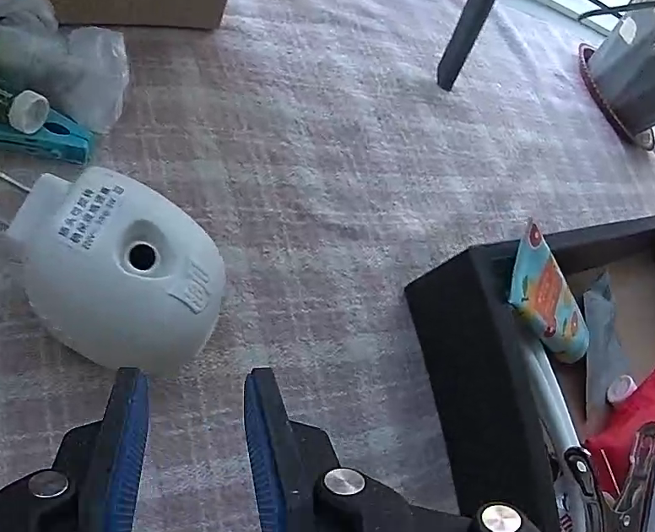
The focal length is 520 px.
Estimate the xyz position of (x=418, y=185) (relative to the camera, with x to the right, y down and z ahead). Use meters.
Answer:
(0.049, -0.042, 0.271)

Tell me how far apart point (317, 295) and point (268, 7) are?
0.563ft

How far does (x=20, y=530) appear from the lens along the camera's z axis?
5.9cm

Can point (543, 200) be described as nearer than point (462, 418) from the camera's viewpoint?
No

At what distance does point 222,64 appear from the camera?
239 mm

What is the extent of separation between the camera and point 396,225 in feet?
0.827

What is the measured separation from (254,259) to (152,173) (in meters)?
0.055

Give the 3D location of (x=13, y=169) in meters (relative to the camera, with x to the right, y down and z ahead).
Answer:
(-0.120, -0.038, 0.170)

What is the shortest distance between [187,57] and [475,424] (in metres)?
0.212

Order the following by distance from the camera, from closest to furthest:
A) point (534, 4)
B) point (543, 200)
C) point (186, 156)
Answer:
point (186, 156) → point (543, 200) → point (534, 4)

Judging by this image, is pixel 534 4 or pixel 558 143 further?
pixel 534 4

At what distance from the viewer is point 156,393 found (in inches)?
6.71

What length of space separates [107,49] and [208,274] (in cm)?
11.1

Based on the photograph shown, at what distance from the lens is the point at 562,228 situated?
0.330 m

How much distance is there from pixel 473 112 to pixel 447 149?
2.07 inches

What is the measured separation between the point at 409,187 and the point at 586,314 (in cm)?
14.1

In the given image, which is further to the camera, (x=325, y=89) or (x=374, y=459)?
(x=325, y=89)

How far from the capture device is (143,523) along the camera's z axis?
15.2 centimetres

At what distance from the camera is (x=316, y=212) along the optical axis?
0.760ft

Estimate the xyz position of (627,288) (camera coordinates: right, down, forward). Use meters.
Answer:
(0.232, 0.018, 0.347)

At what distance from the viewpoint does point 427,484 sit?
0.687 ft

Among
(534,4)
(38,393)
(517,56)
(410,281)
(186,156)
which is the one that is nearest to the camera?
(38,393)

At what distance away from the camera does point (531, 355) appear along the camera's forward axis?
215 millimetres
